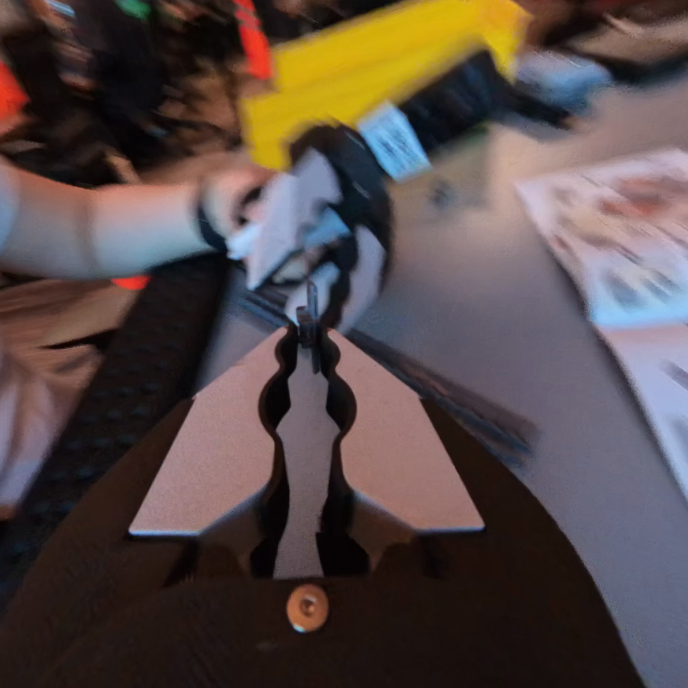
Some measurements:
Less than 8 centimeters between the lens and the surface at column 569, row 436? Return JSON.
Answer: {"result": false}
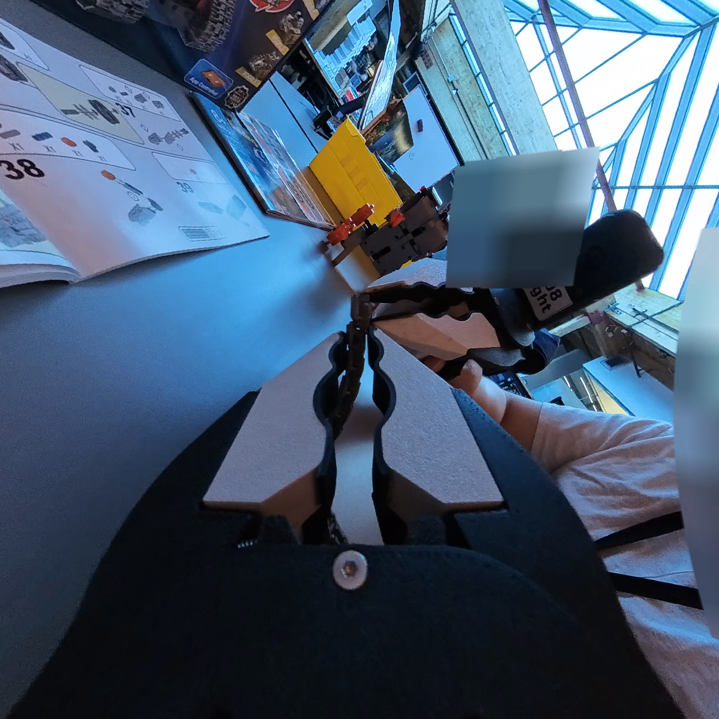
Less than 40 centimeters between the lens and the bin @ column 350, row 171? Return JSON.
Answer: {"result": false}
